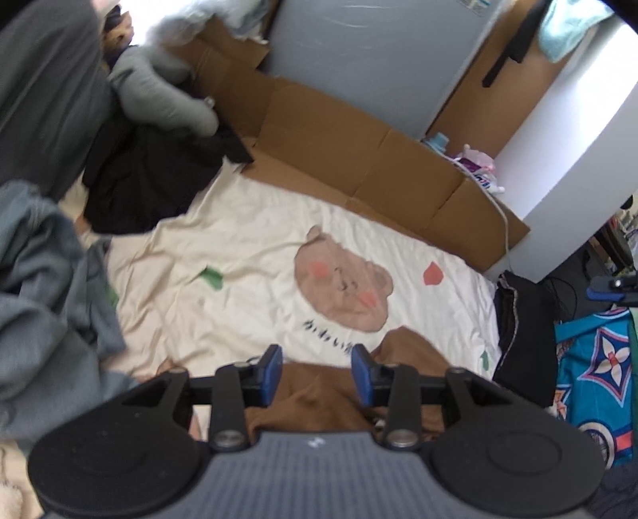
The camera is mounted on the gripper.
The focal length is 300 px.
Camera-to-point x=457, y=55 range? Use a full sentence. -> From the lens, point x=457, y=55 is about 45.3 centimeters away.
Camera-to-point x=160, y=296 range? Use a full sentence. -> From the lens, point x=160, y=296 is about 39.7 centimeters away.
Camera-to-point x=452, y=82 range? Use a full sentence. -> From the lens, point x=452, y=82 is about 51.6 centimeters away.
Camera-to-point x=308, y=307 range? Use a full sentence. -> From the lens, point x=308, y=307 is about 49.8 centimeters away.
